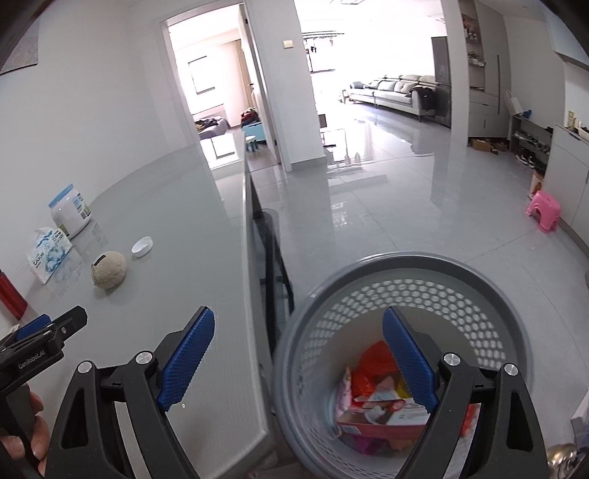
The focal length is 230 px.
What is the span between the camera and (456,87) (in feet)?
6.86

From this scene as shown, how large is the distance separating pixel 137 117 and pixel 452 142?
3.70 meters

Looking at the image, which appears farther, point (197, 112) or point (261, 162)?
point (197, 112)

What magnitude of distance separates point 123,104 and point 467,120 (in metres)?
3.80

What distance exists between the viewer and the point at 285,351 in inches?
7.37

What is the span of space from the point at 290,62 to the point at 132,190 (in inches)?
72.03

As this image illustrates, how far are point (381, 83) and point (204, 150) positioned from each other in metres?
5.78

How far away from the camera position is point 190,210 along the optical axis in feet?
1.34

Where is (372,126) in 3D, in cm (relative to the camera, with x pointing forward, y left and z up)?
(342.5, -128.5, 190.3)

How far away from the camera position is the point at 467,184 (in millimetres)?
1658

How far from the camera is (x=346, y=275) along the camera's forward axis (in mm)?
243

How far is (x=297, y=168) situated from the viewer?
7.765 ft

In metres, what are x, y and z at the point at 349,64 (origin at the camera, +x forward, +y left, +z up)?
(5.086, -1.496, 4.937)

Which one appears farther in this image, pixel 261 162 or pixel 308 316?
pixel 261 162

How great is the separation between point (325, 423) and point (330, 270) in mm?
961

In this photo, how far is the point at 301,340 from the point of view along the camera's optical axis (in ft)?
0.65

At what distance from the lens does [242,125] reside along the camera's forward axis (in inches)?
145.56

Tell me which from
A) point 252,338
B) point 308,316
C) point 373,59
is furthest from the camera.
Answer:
point 373,59

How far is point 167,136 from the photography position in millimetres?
1845

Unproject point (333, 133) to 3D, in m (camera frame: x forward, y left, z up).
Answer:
(3.304, -0.594, 1.634)

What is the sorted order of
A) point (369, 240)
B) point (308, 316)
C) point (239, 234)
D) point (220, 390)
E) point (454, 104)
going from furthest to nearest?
point (454, 104), point (369, 240), point (239, 234), point (308, 316), point (220, 390)

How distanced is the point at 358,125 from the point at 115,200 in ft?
12.51

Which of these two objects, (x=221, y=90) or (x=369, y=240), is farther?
(x=221, y=90)
